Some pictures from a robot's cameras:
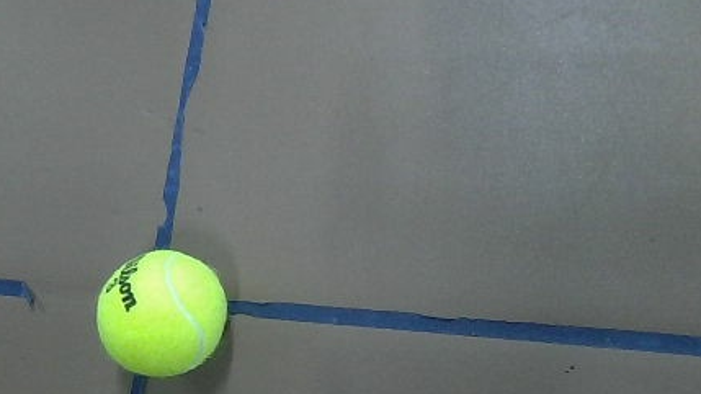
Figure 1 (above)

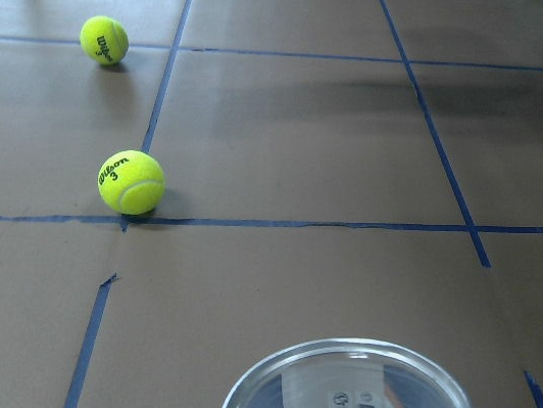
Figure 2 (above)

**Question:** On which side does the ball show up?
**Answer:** left

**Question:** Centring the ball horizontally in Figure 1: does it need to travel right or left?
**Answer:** right

